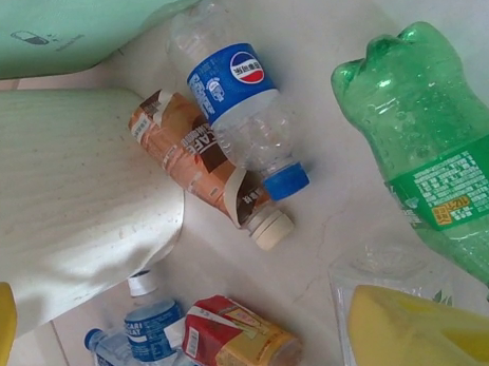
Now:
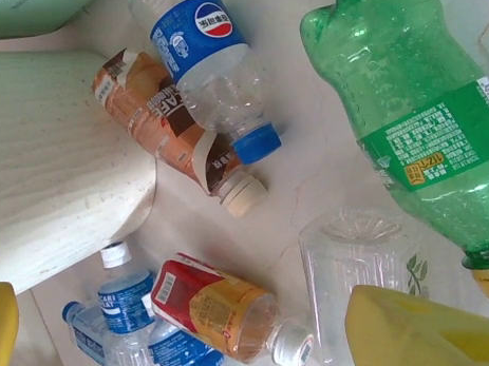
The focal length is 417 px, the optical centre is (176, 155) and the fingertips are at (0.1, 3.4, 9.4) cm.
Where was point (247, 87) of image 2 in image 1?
[277, 128]
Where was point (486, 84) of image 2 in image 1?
out of view
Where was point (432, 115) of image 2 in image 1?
[457, 162]
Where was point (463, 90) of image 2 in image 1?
[484, 140]
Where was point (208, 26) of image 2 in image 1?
[242, 73]
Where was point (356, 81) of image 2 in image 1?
[385, 129]
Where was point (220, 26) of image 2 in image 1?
[253, 73]
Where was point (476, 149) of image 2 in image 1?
out of view
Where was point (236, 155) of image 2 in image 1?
[265, 191]
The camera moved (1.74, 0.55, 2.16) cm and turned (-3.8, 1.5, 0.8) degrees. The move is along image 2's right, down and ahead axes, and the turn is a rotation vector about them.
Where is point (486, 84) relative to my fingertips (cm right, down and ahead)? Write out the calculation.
In image 1: out of view, so can't triangulate
Depth by eye ~ 17.2 cm
Right of the camera ~ 13.0 cm
Down from the camera ~ -2.9 cm
Offset = (right, down, depth) - fingertips = (13.0, -2.9, 17.2) - (0.1, 3.4, 9.4) = (12.9, -6.3, 7.8) cm
If I closed now, would that point be between the fingertips? no
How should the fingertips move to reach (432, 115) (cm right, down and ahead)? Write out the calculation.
In image 1: (457, 162)
Lens distortion: small
Without the rotation = (457, 162) rotated by (3.8, -1.5, -0.8) degrees = (442, 131)
Shift in y = 131 - 115 = 16 px
Pixels from centre = 131 - 155 = -24 px
Depth = (focal length * move down - pixels from centre * move ahead) / shift = (417 * 0.55 - (-24) * 2.16) / 16 = (229.35 - (-51.84)) / 16 = 281.19 / 16 = 17.6 cm
Right of the camera ~ 11.0 cm
Down from the camera ~ -1.7 cm
Offset = (right, down, depth) - fingertips = (11.0, -1.7, 17.6) - (0.1, 3.4, 9.4) = (10.9, -5.1, 8.2) cm
If I closed now, would that point be between the fingertips? no
